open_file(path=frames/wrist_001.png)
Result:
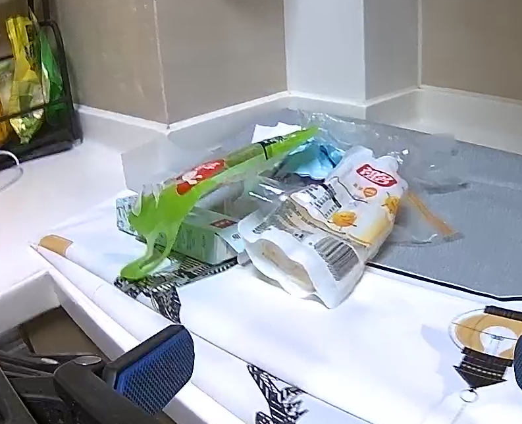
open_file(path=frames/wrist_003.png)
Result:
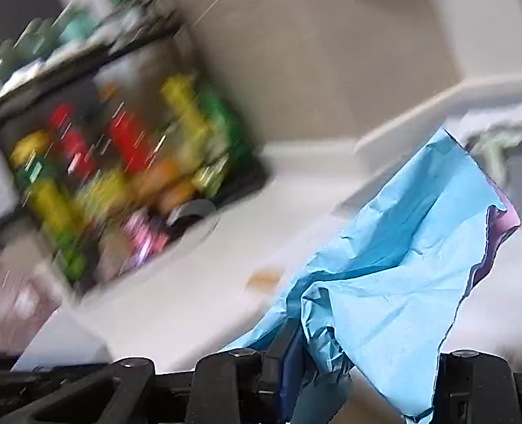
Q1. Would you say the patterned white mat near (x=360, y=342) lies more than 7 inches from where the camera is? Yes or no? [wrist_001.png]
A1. Yes.

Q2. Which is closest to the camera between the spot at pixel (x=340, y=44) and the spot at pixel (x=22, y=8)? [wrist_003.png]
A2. The spot at pixel (x=340, y=44).

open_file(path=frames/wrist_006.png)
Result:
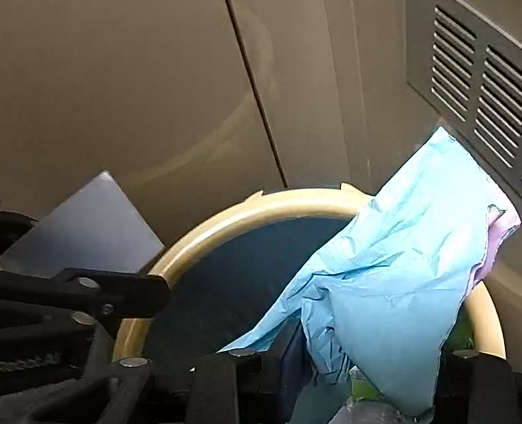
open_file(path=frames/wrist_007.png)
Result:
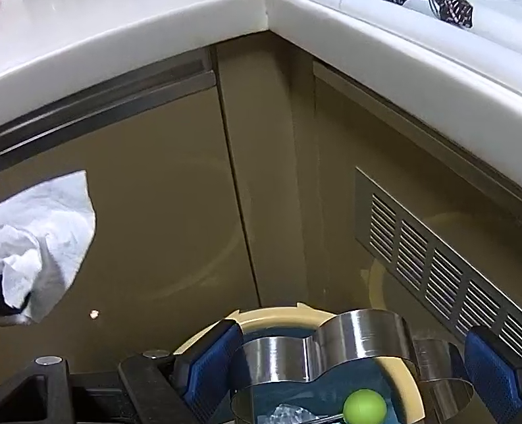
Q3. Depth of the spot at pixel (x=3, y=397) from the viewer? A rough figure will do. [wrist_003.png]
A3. Roughly 9 inches.

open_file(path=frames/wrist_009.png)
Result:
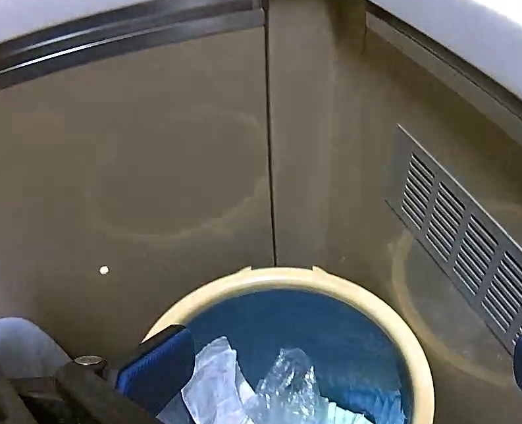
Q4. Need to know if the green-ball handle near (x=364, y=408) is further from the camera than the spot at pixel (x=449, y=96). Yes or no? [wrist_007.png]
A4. No.

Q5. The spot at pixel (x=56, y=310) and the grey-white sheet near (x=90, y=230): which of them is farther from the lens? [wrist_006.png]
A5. The grey-white sheet near (x=90, y=230).

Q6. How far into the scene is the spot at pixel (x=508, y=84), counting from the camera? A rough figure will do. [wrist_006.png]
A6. Roughly 7 inches.

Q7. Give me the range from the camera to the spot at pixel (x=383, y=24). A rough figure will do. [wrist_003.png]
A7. Roughly 24 inches.

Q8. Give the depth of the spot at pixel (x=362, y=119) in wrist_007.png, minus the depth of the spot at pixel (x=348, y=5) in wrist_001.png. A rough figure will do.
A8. -10 inches.

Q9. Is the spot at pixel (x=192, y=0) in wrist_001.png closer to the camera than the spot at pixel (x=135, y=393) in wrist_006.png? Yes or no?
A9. No.

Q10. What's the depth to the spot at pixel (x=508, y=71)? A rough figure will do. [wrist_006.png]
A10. Roughly 7 inches.

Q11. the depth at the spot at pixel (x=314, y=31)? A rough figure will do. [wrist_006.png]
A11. Roughly 14 inches.

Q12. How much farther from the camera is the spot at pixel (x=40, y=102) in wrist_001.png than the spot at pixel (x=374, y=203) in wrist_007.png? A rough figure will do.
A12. 15 inches.

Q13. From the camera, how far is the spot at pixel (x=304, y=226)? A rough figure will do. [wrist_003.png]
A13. Roughly 23 inches.

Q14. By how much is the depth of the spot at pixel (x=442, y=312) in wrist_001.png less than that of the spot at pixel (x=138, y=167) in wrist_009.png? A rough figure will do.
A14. 5 inches.

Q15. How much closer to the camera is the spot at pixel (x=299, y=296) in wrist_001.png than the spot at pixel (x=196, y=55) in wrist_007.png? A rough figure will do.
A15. 2 inches.

